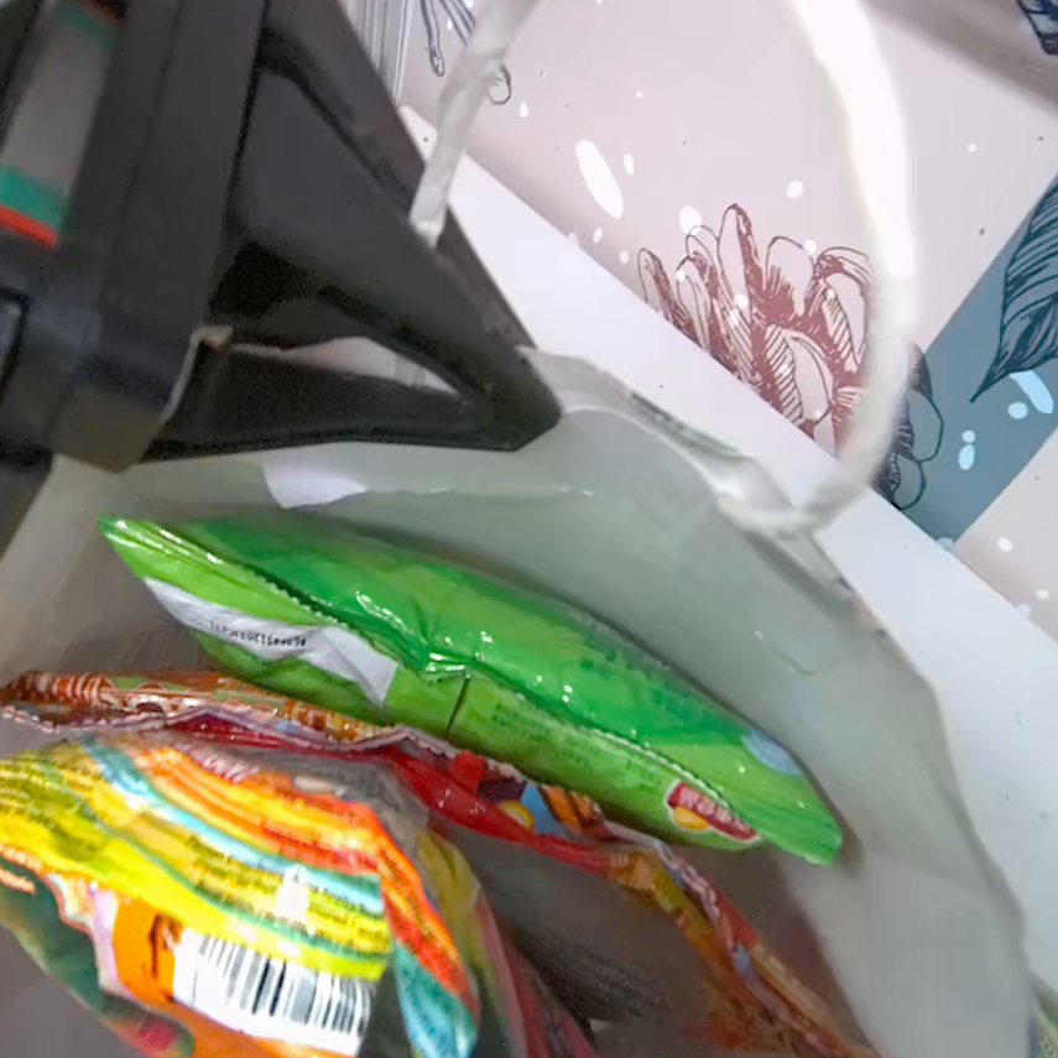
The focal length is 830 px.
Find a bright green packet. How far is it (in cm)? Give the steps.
Location: (365, 626)
Edges: (449, 740), (508, 584)
Size in pixels = sqrt((508 - 449)^2 + (740 - 584)^2) = 167 px
True size ≈ 3.6 cm
Depth = focal length * true size / size in pixels = 830 * 3.6 / 167 = 17.9 cm
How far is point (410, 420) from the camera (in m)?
0.149
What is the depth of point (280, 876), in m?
0.107
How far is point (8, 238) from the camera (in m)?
0.075
